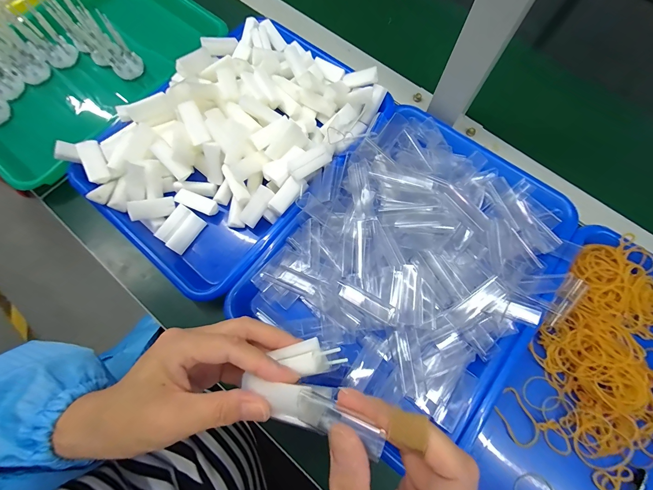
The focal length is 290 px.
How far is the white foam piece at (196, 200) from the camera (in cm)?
33.9
